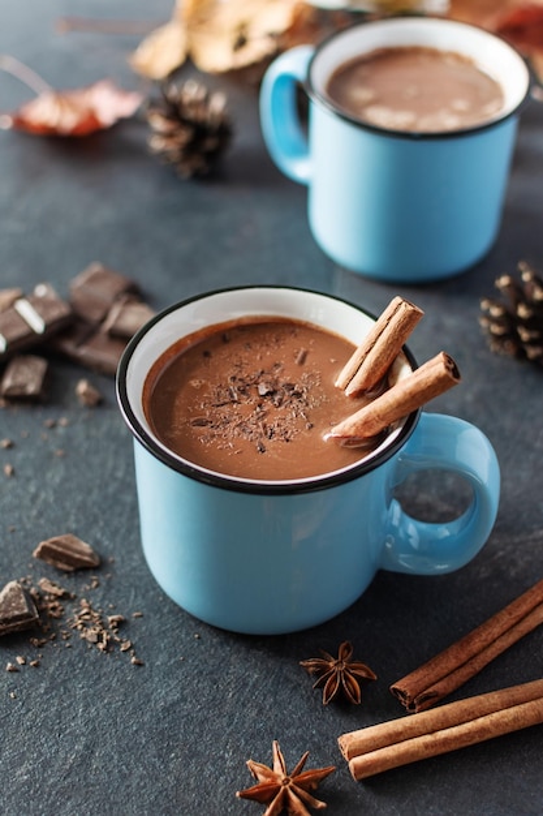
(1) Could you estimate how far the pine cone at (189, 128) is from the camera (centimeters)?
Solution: Around 72 centimetres
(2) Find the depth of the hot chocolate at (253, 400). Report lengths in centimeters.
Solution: Around 54 centimetres
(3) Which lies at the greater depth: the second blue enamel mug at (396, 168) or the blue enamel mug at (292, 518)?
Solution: The second blue enamel mug
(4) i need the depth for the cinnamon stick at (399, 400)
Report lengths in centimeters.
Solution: Around 51 centimetres
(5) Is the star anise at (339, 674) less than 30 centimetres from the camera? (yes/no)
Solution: No
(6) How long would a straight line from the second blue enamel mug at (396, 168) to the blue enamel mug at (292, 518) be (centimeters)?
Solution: Around 18 centimetres
